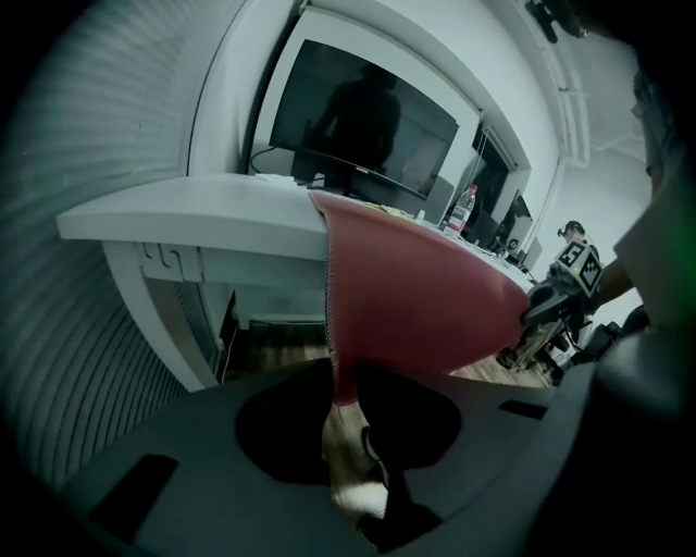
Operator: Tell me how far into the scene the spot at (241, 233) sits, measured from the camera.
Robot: ~0.096 m
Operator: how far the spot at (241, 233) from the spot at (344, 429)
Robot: ~0.801 m
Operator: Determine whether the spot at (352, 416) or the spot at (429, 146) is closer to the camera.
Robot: the spot at (429, 146)
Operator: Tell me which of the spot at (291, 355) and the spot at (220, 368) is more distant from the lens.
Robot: the spot at (291, 355)
